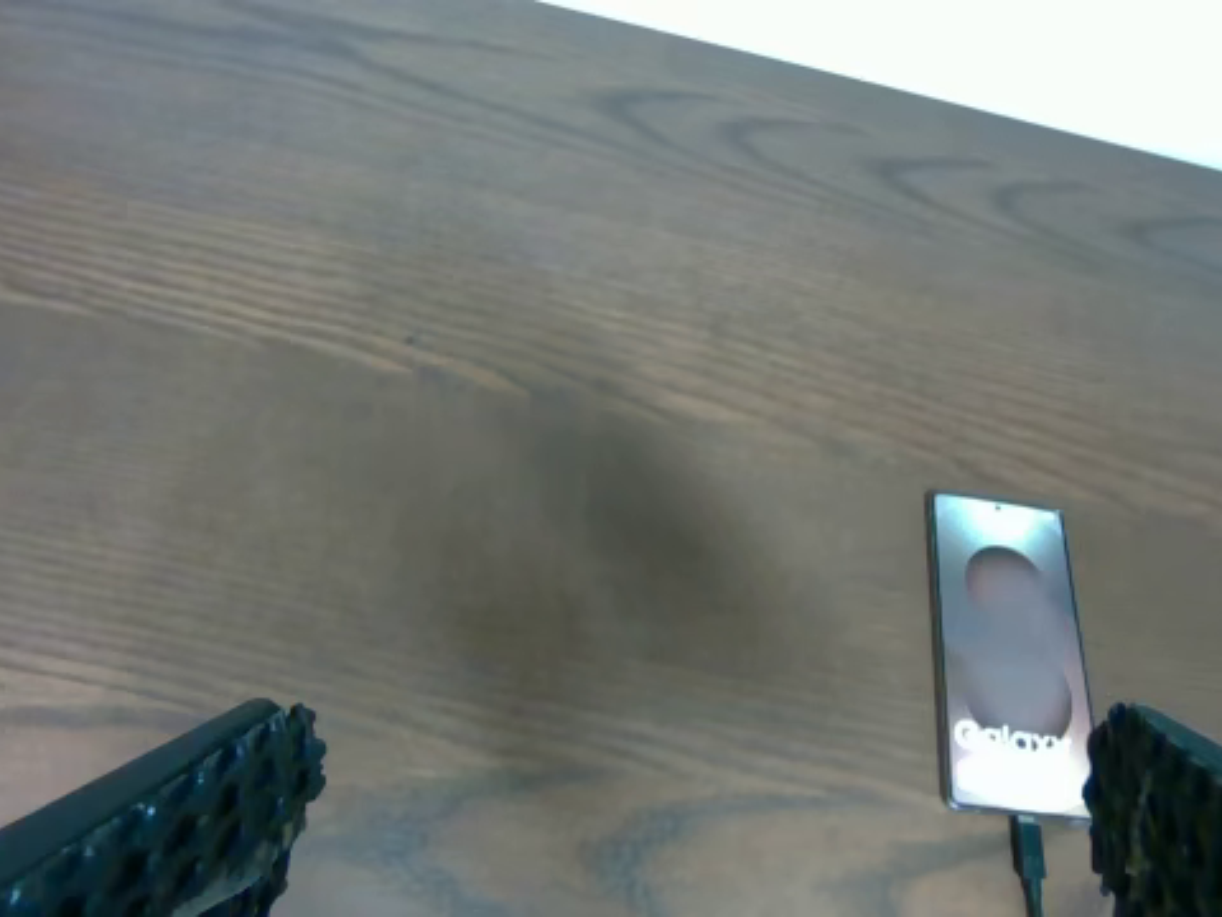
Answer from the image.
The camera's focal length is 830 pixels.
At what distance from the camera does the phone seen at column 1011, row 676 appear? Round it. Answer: 40 cm
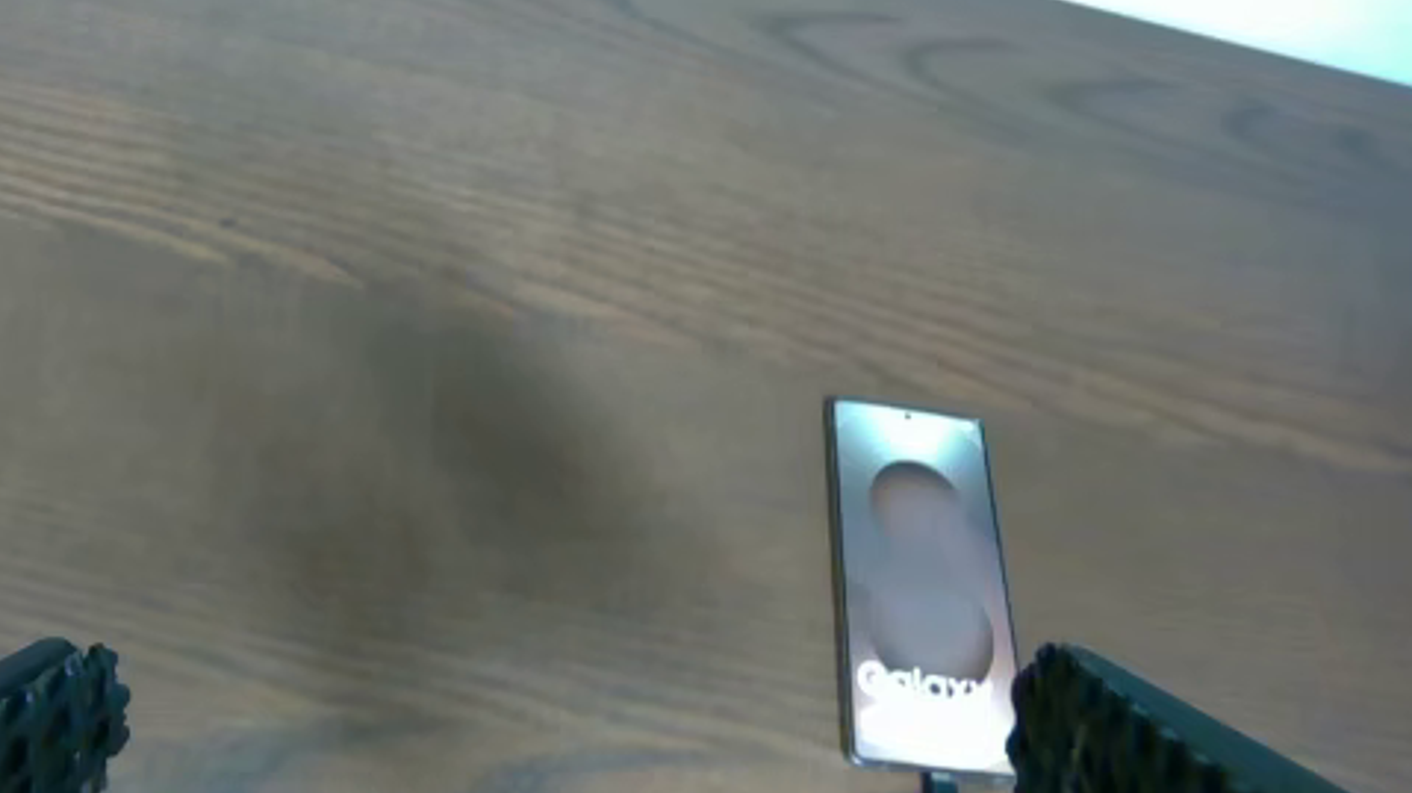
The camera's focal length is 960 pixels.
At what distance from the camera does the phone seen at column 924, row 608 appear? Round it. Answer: 40 cm
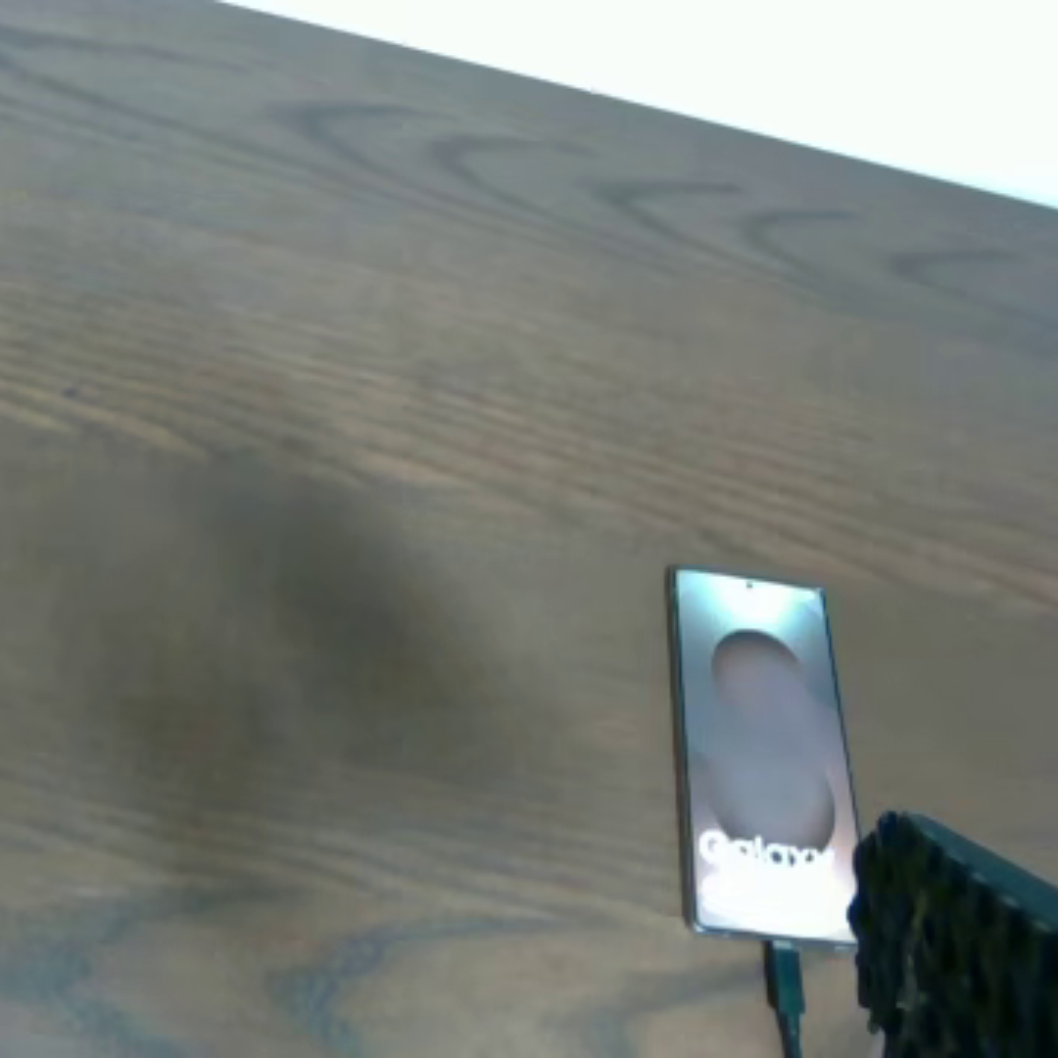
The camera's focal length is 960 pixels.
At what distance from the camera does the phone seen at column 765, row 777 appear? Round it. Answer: 40 cm
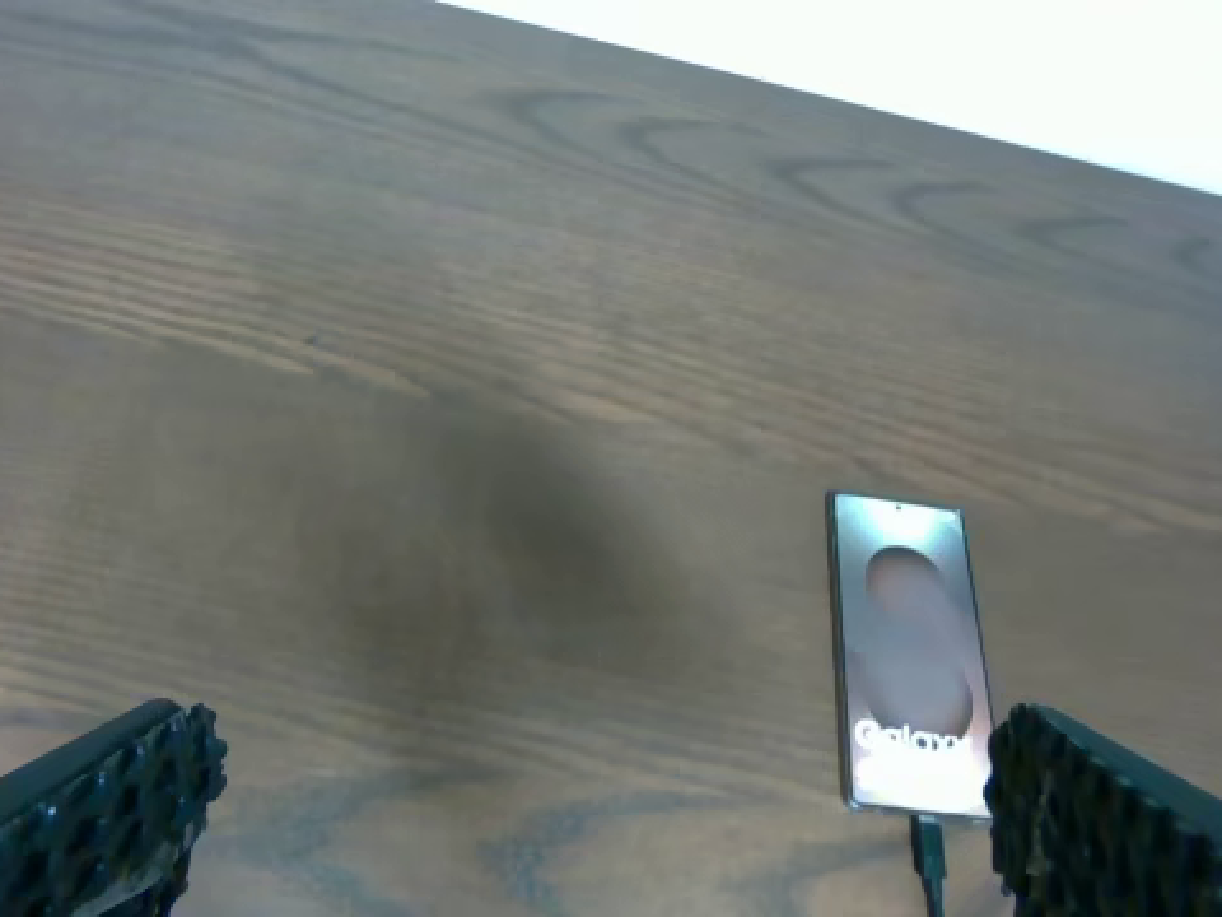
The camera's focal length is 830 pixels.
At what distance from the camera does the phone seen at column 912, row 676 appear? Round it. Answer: 40 cm
